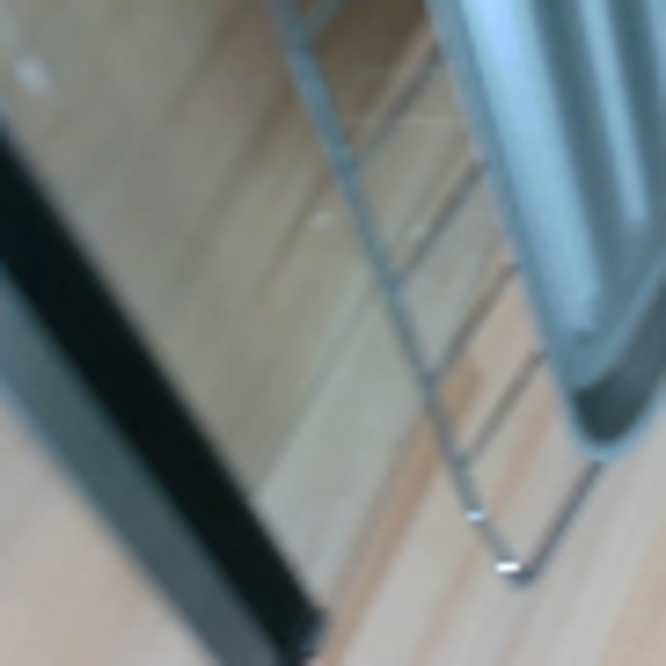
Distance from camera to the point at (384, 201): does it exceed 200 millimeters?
yep
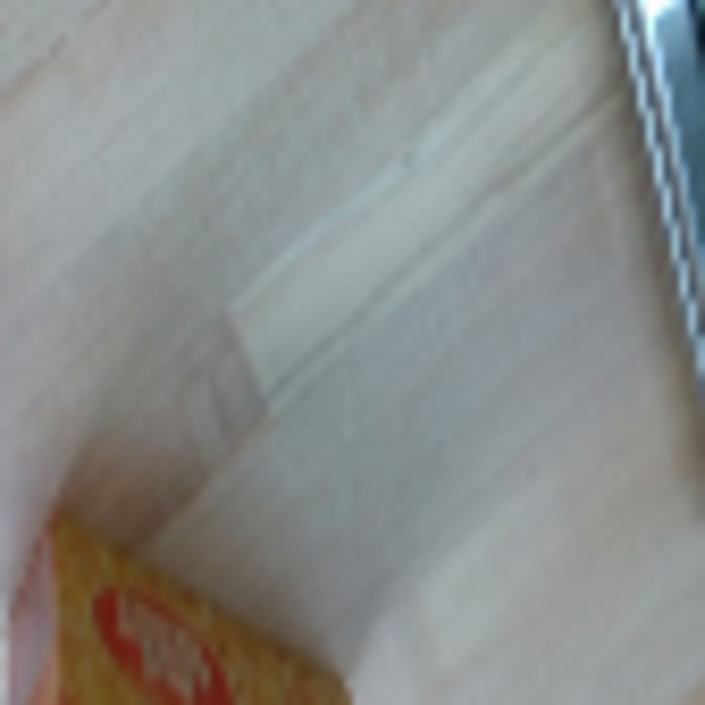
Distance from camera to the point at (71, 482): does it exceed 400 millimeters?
nope
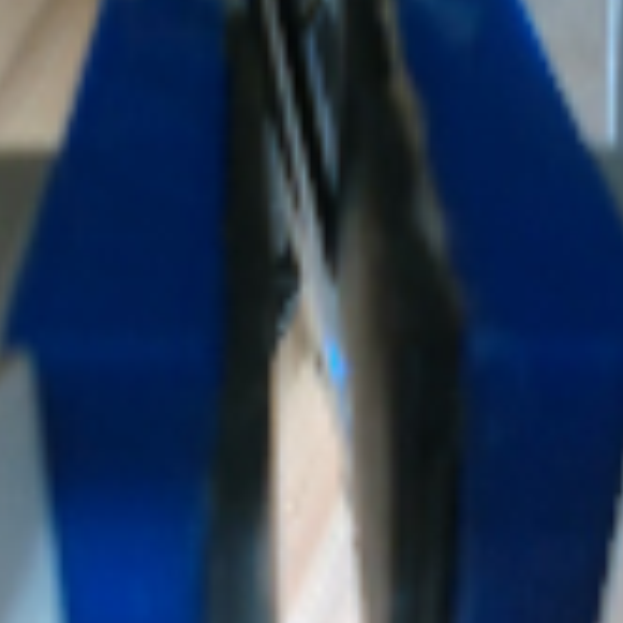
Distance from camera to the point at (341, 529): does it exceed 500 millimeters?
nope
